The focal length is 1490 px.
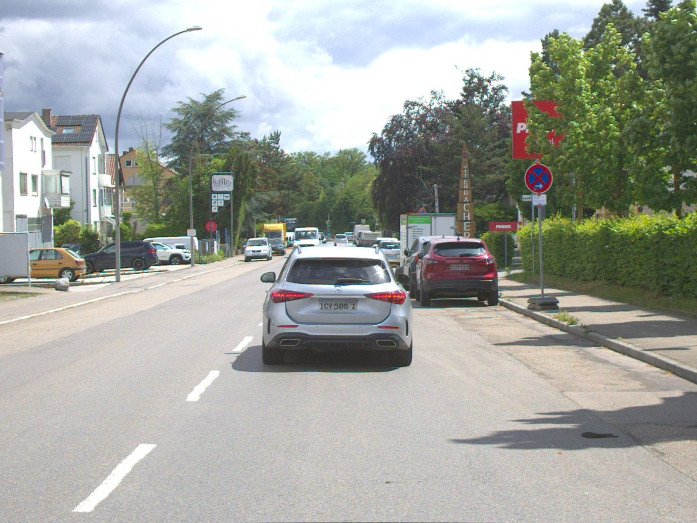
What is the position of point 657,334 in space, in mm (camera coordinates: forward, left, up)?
(22417, -4649, -1093)

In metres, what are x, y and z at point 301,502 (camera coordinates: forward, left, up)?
(8.79, 0.28, -1.41)

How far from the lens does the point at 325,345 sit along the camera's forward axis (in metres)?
16.7

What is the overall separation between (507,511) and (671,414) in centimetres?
519

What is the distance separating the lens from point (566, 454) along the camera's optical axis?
1084cm

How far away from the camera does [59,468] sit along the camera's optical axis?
1024cm

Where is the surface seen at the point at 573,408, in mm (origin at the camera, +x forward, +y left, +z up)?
(13874, -2087, -1355)

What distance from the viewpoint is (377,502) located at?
884cm

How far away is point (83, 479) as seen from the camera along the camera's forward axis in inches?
381

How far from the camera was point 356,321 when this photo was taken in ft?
55.0

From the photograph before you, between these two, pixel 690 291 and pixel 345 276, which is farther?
pixel 690 291

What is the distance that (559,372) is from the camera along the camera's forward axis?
1753 cm

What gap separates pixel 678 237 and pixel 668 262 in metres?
0.97

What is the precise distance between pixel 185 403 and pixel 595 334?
10132 millimetres

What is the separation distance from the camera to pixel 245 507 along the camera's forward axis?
860 cm

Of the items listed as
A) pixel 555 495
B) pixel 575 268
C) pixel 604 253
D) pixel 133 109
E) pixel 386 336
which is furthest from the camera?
pixel 133 109

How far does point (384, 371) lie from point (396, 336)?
3.60 ft

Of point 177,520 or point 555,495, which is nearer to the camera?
point 177,520

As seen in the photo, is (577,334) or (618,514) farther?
(577,334)

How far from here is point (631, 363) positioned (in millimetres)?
18660

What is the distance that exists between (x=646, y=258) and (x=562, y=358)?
14.5 metres

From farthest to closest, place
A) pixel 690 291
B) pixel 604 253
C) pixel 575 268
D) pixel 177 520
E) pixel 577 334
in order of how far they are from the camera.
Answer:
pixel 575 268 → pixel 604 253 → pixel 690 291 → pixel 577 334 → pixel 177 520

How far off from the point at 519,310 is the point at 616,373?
15.4 m
